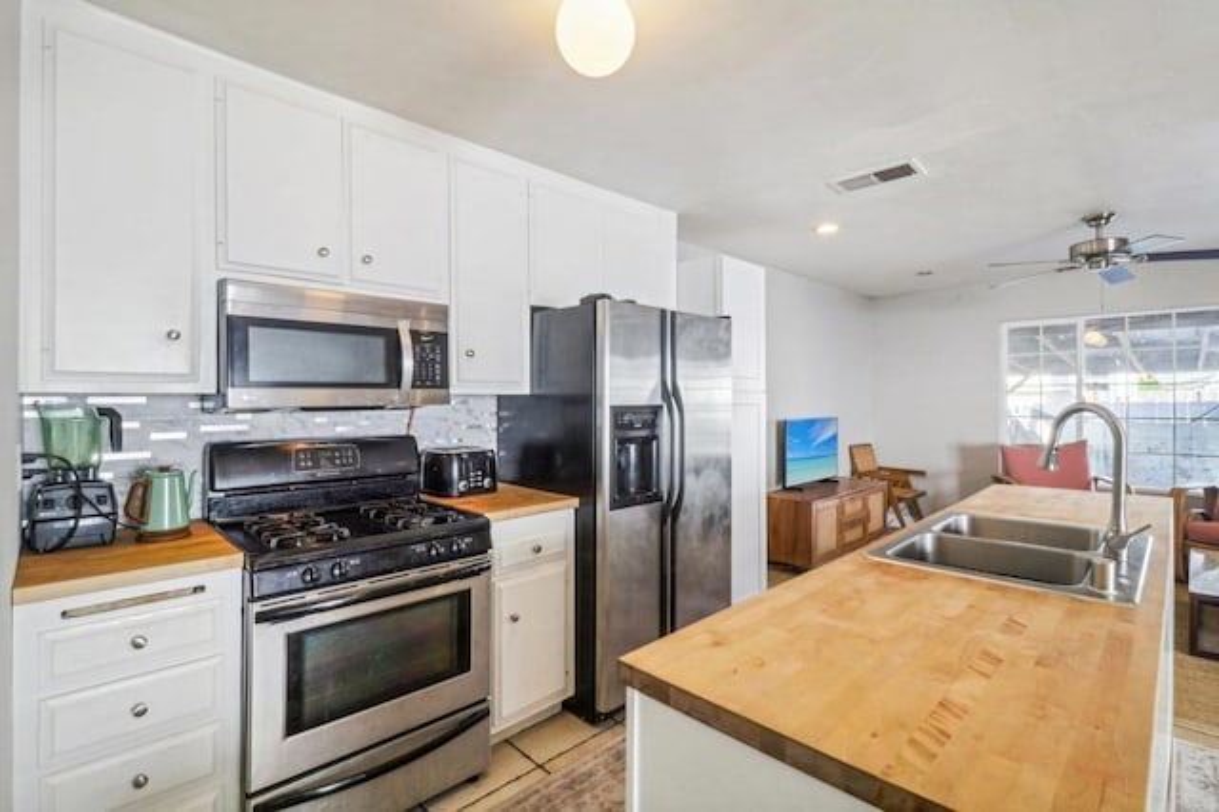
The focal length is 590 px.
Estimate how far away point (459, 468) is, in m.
2.55
